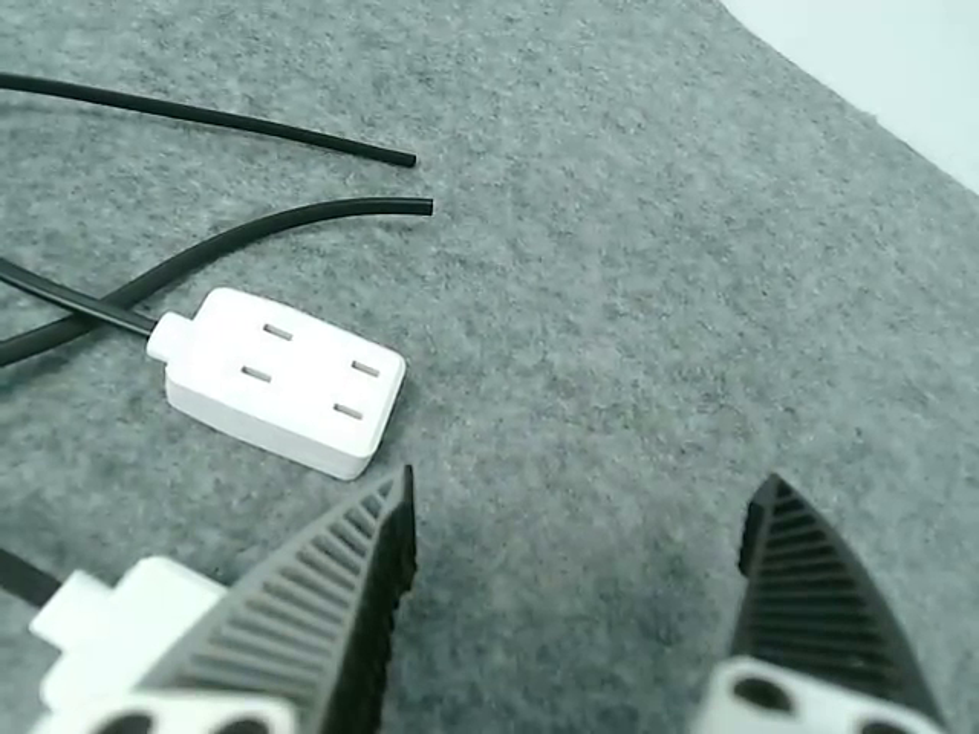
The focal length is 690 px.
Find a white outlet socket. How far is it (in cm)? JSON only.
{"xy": [283, 375], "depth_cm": 15.7}
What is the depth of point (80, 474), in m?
0.151
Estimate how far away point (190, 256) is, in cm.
18.1
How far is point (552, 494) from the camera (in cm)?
18.8
